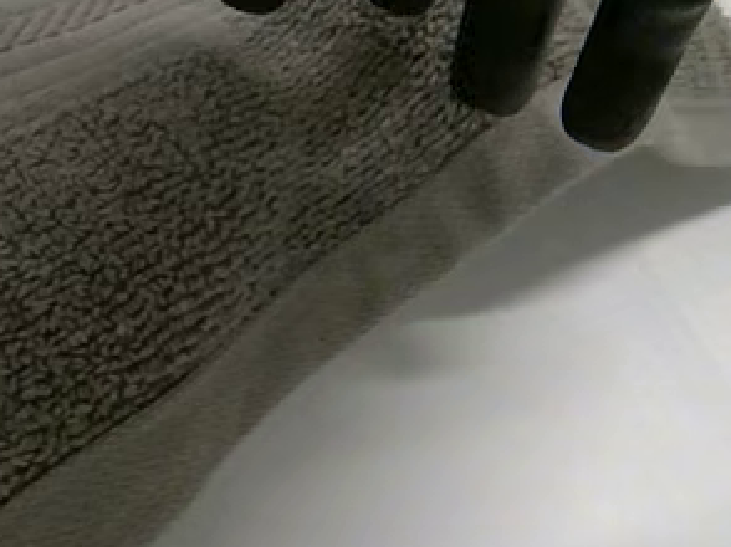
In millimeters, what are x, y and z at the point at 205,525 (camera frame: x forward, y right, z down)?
(157, -26, 41)

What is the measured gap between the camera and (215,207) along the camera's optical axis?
0.565ft

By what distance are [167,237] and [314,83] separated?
48 millimetres

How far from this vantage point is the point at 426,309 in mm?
220

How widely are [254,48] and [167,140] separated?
30mm

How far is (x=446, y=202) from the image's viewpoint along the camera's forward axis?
19.6cm

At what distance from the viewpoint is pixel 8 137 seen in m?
0.161

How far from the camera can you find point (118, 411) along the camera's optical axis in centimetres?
14.7

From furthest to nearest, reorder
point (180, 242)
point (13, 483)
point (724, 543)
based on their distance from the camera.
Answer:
point (724, 543), point (180, 242), point (13, 483)

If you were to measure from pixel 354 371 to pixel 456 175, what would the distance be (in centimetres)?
4.3

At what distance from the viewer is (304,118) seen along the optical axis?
189 mm

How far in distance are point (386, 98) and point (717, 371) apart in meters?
0.127

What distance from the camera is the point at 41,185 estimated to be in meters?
0.159

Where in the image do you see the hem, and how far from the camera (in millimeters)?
(190, 428), 157 millimeters

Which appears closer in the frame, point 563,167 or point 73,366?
point 73,366

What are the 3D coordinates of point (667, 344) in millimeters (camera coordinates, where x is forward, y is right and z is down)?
(262, 76, 18)

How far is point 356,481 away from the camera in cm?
18.0

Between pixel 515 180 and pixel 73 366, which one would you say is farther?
pixel 515 180
